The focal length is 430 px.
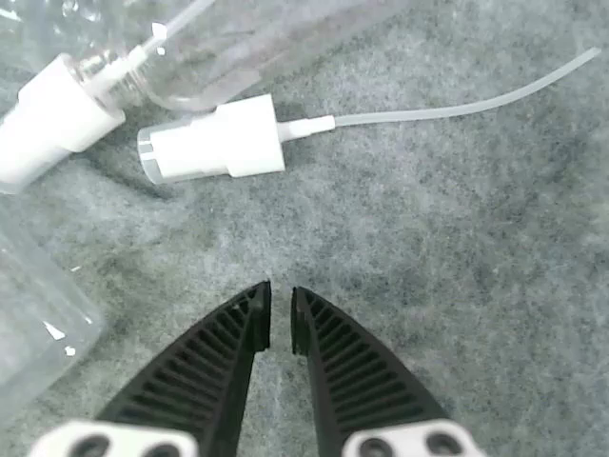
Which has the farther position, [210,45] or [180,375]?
[210,45]

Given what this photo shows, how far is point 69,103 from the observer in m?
0.121

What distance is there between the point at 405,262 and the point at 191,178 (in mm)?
74

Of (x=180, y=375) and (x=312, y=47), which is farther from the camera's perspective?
(x=312, y=47)

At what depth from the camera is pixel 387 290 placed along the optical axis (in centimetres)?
13.9

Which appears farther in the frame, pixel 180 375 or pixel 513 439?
pixel 513 439

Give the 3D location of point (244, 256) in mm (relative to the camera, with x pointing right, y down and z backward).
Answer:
(-22, 9, -139)

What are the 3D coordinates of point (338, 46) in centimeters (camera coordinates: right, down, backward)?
(0.8, -6.2, -14.6)

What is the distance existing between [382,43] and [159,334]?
121 mm

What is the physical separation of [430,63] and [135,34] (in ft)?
0.329

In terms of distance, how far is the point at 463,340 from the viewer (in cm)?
13.8

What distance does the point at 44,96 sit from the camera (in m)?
0.120

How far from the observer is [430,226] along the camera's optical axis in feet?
0.463

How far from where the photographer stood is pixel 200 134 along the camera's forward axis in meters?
0.128

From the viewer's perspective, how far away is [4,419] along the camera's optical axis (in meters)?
0.133

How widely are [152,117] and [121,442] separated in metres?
0.104

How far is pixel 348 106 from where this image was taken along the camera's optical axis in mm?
145

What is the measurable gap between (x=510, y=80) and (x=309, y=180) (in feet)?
0.251

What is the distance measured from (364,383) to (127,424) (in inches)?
1.86

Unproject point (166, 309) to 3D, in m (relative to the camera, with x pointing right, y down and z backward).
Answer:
(-0.047, 0.026, -0.137)

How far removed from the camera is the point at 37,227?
137 mm
